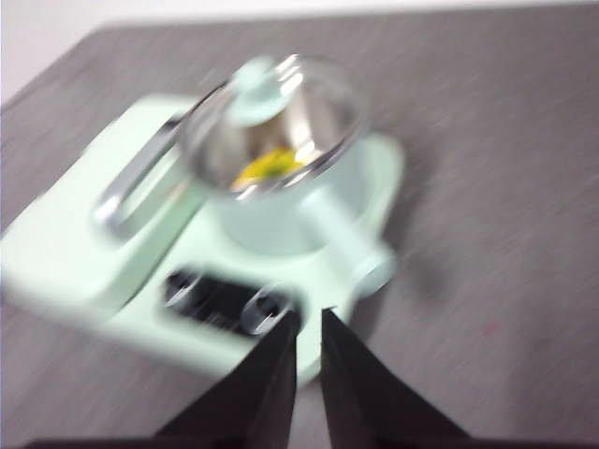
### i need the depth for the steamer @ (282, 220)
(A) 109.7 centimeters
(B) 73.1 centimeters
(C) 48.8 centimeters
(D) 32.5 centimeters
D

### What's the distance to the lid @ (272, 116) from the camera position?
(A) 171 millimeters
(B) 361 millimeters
B

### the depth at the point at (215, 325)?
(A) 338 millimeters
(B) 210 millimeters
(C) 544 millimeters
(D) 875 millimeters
A

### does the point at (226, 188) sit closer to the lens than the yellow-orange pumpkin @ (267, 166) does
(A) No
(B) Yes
B

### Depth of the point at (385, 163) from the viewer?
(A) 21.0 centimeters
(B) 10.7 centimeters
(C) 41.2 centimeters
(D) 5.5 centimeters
C

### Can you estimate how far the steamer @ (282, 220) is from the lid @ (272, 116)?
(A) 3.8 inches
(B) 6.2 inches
A

